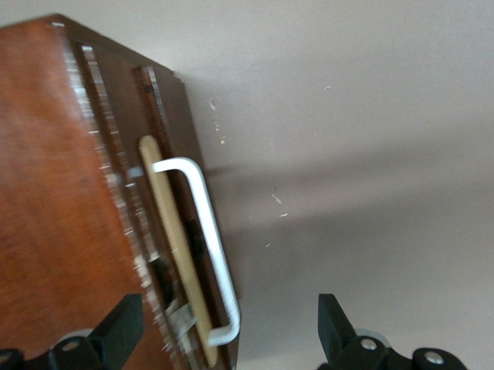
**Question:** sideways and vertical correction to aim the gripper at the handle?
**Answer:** 0.013 metres left, then 0.070 metres down

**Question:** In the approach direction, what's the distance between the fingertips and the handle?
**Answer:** 0.081 metres

